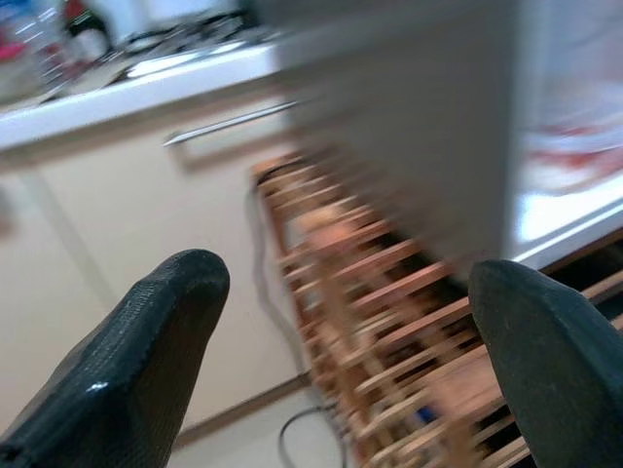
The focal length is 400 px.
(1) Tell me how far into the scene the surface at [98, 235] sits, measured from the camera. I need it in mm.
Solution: 597 mm
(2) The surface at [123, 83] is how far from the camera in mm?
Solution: 524 mm
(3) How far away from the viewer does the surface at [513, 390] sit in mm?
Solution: 82 mm
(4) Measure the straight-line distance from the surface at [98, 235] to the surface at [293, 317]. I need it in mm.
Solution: 398 mm
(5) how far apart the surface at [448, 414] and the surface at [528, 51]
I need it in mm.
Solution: 221 mm
